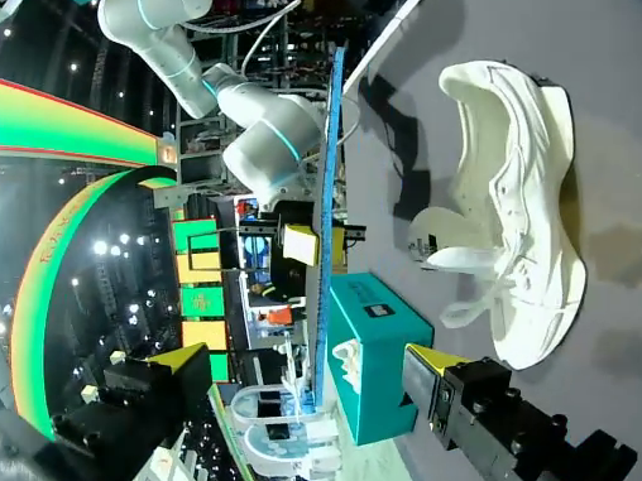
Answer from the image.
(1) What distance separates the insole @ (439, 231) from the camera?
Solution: The camera is separated from the insole @ (439, 231) by 19.6 centimeters.
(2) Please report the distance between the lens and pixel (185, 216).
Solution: The camera is separated from pixel (185, 216) by 625.0 centimeters.
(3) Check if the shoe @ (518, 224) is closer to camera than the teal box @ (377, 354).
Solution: Yes
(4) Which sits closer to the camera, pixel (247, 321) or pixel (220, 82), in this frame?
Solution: Of pixel (247, 321) and pixel (220, 82), the lower depth value goes to pixel (220, 82).
